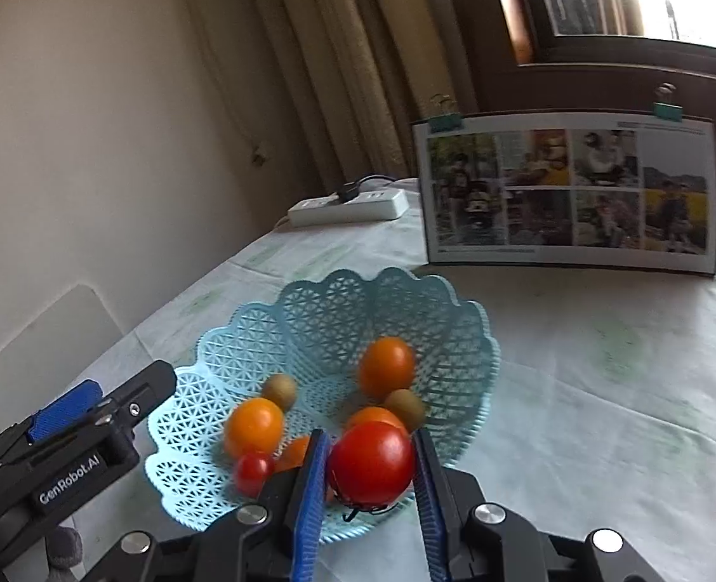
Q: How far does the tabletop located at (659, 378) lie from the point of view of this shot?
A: The tabletop located at (659, 378) sits about 19.1 cm away.
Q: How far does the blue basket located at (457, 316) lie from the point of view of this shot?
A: The blue basket located at (457, 316) sits about 23.6 cm away.
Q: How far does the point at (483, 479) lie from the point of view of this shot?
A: The point at (483, 479) sits about 18.2 cm away.
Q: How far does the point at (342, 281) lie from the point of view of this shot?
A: The point at (342, 281) sits about 30.3 cm away.
